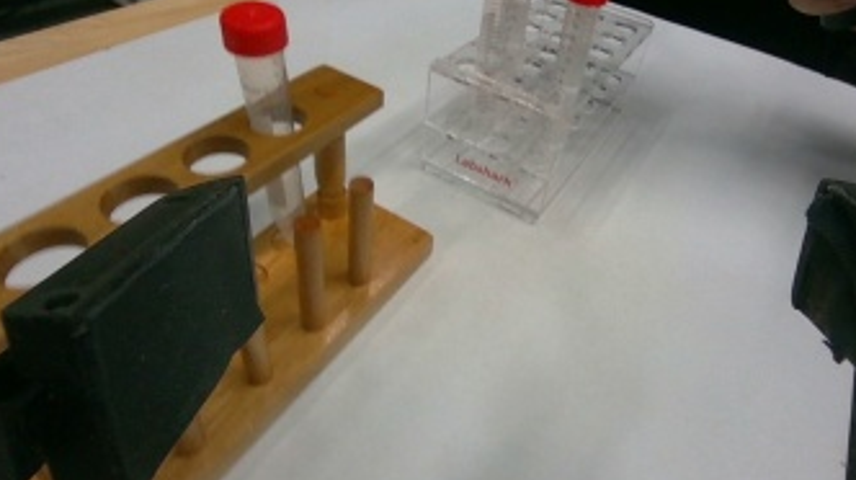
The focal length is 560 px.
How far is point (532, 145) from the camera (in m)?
0.299
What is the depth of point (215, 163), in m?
0.323
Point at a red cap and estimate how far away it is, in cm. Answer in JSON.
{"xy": [253, 19], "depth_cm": 18.2}
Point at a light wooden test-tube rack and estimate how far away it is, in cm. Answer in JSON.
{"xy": [300, 341], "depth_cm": 22.4}
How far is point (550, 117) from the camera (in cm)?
27.6
